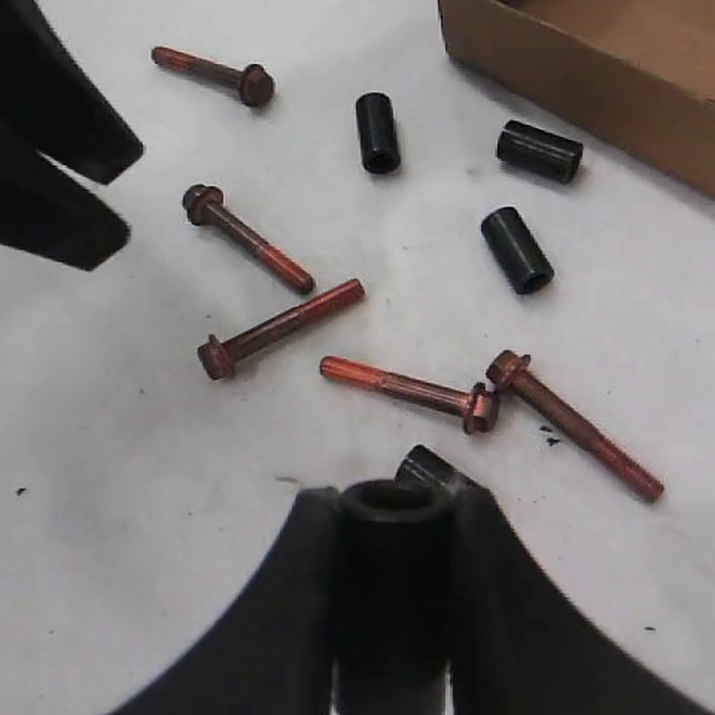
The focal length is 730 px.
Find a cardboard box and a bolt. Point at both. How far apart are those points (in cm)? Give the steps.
Cardboard box: at (681, 118), depth: about 28.7 cm
Bolt: at (508, 373), depth: about 28.2 cm
Offset in the image plane: about 12.0 cm
Depth offset = 28.7 - 28.2 = 0.5 cm
Distance = sqrt(offset in the image plane^2 + depth offset^2) = sqrt(12.0^2 + 0.5^2) = 12.0 cm
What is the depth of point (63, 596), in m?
0.286
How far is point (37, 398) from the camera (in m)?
0.322
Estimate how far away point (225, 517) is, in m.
0.288
